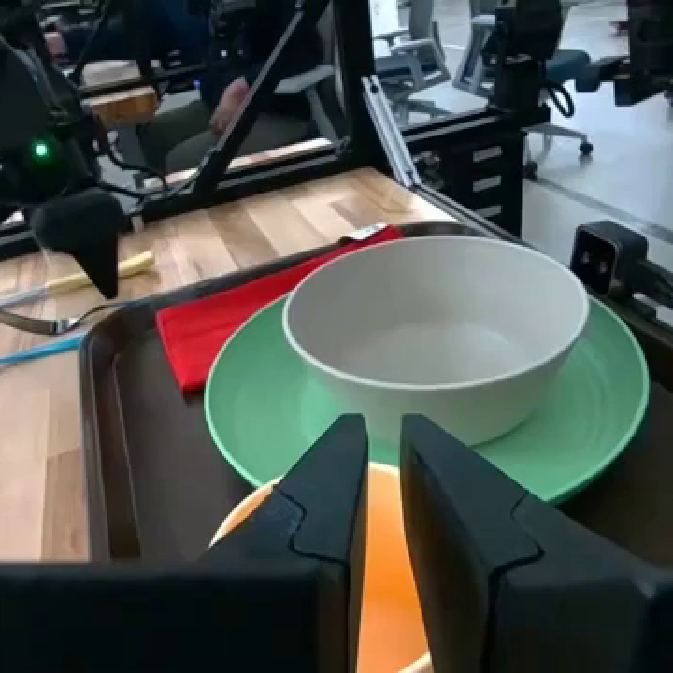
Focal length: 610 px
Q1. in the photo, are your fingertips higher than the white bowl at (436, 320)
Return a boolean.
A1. false

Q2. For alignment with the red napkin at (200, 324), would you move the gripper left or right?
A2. left

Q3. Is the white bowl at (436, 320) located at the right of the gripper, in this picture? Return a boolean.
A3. true

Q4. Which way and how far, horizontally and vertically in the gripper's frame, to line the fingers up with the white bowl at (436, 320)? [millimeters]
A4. right: 61 millimeters / down: 78 millimeters

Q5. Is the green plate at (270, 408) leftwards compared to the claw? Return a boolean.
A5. true

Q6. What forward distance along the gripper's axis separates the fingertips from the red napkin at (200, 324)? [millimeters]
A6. 374 millimeters

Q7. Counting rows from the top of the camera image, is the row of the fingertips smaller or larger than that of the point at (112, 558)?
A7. smaller

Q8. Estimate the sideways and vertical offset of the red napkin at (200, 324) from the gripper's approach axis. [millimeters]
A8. left: 121 millimeters / down: 101 millimeters

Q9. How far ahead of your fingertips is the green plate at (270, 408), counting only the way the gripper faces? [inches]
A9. 9.9 inches

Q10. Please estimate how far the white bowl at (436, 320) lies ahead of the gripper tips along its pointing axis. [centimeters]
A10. 31.5 centimeters

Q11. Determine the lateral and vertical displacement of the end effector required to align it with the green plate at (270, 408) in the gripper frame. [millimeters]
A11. left: 52 millimeters / down: 116 millimeters

